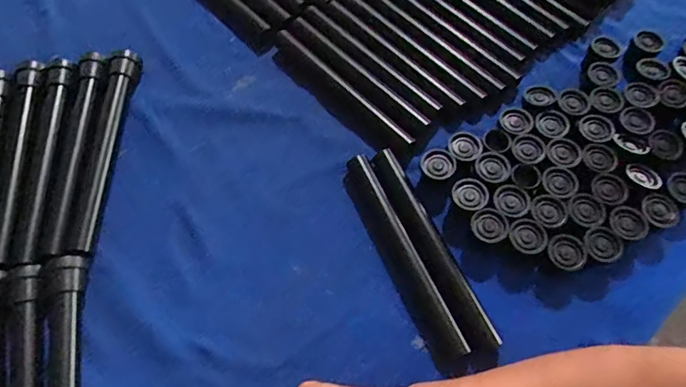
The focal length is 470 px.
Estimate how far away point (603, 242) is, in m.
0.441
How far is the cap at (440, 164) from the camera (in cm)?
48.6
